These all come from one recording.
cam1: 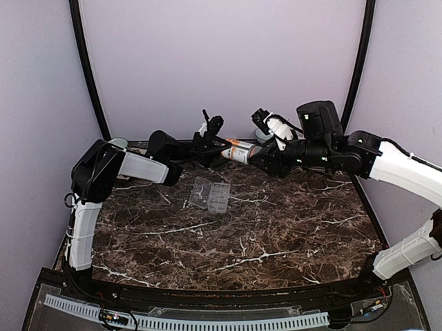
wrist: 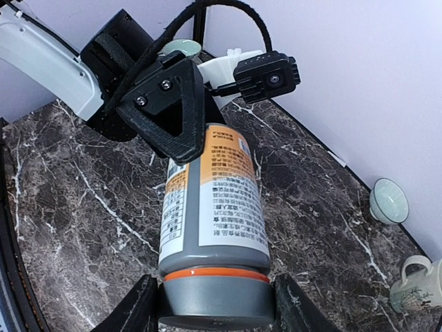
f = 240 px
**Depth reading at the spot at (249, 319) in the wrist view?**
7.4 centimetres

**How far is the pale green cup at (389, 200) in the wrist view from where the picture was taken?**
44.7 centimetres

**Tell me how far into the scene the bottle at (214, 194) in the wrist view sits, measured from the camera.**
10.7 centimetres

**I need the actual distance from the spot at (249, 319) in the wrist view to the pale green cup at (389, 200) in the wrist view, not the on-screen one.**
54.4 centimetres

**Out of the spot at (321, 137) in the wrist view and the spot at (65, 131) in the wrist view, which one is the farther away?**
the spot at (321, 137) in the wrist view

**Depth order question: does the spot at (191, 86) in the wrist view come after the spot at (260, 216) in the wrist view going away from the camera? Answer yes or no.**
yes

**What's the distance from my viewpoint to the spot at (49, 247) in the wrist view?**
34.0 centimetres

